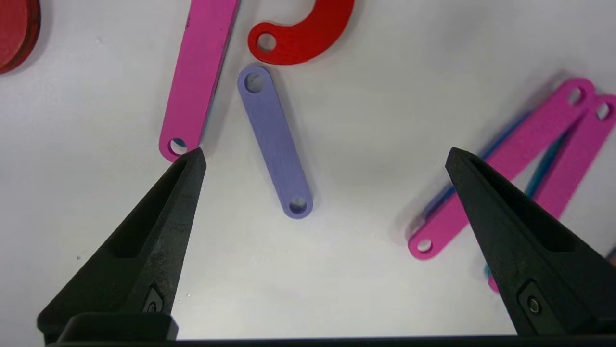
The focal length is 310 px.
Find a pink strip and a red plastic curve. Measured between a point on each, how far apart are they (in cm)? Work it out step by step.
Pink strip: at (210, 20), depth ≈ 14.4 cm
Red plastic curve: at (304, 39), depth ≈ 15.2 cm
Gap across the image ≈ 4.4 cm
Depth gap = 15.2 - 14.4 = 0.8 cm
Straight-line distance = sqrt(gap across the image^2 + depth gap^2) = sqrt(4.4^2 + 0.8^2) = 4.5 cm
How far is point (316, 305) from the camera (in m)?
0.207
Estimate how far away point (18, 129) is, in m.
0.166
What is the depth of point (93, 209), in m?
0.181
